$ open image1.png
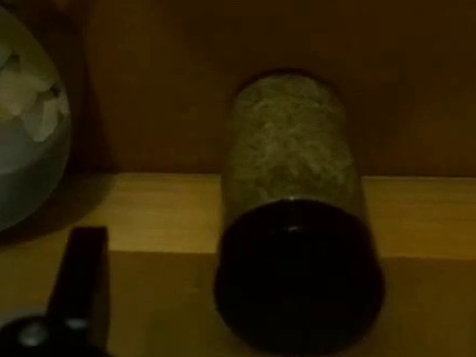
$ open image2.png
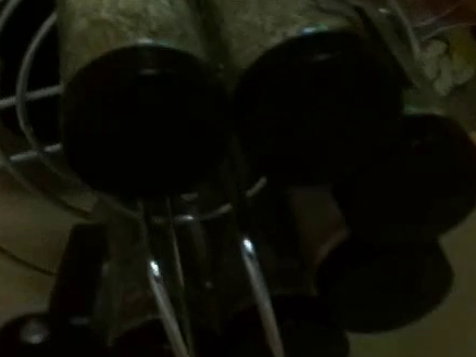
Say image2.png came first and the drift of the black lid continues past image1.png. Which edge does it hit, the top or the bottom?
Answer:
the bottom
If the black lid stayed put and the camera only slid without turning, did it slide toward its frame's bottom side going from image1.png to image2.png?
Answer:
yes
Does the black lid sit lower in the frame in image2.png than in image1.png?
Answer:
no
